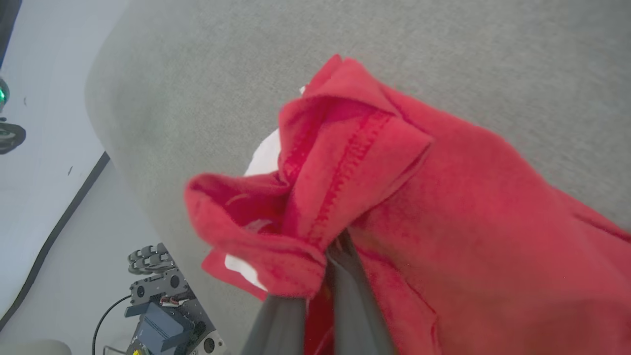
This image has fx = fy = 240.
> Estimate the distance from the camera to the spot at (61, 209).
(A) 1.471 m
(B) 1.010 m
B
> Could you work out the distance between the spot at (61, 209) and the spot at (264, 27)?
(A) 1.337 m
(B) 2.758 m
A
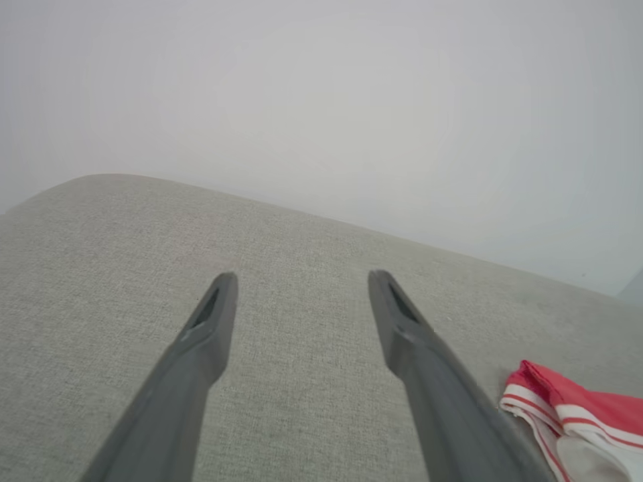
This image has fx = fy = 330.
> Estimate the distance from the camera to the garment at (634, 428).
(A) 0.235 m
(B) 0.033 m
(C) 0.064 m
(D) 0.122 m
A
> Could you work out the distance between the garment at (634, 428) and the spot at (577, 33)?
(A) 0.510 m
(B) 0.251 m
A
